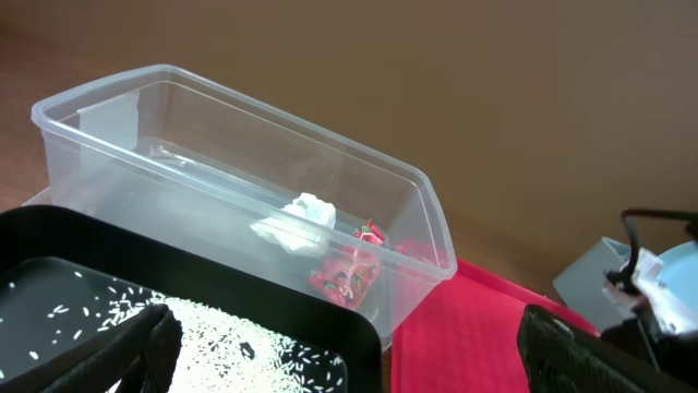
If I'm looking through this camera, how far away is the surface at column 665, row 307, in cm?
29.5 cm
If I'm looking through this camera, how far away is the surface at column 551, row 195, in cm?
63.3 cm
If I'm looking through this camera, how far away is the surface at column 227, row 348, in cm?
25.2 cm
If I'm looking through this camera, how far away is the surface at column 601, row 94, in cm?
54.6 cm
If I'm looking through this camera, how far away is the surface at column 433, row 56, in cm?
53.1 cm
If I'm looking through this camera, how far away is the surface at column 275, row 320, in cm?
27.8 cm
